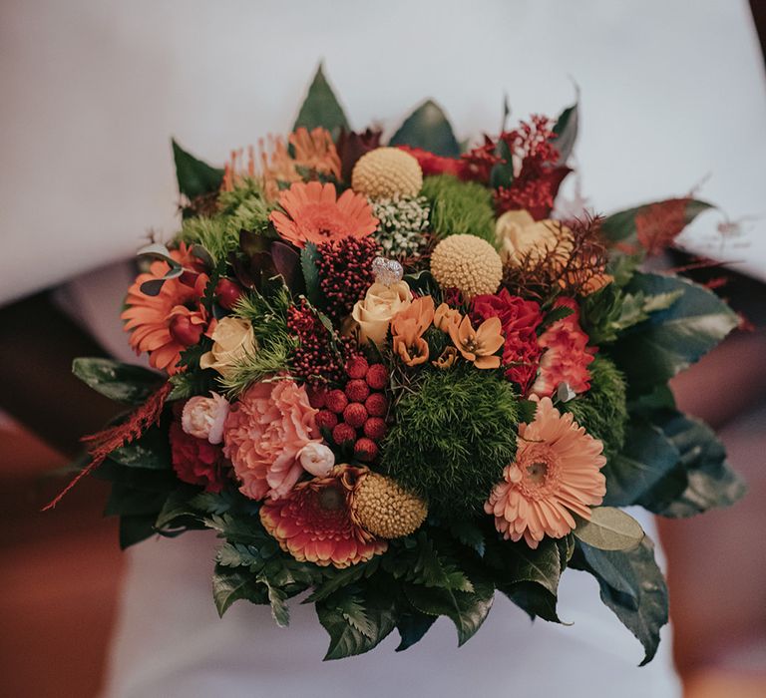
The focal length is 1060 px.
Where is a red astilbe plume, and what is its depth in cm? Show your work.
Pixel: (118, 437)
Endpoints: (43, 507), (172, 387)
Size in pixels = sqrt((172 - 43)^2 + (507 - 387)^2) = 176 px
Actual size ≈ 9.6 cm
Depth = focal length * actual size / size in pixels = 1060 * 9.6 / 176 = 57.8 cm
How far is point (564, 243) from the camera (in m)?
0.607
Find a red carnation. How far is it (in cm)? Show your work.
Pixel: (514, 333)
Endpoints: (499, 293), (533, 382)
Size in pixels = sqrt((533 - 499)^2 + (382 - 293)^2) = 95 px
Actual size ≈ 5.0 cm
Depth = focal length * actual size / size in pixels = 1060 * 5.0 / 95 = 55.8 cm
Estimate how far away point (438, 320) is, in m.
0.552
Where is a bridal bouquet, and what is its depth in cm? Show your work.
Pixel: (408, 379)
Endpoints: (79, 359), (712, 434)
Size in pixels = sqrt((712 - 79)^2 + (434 - 359)^2) = 637 px
Actual size ≈ 34.3 cm
Depth = focal length * actual size / size in pixels = 1060 * 34.3 / 637 = 57.1 cm
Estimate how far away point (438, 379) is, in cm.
54.6
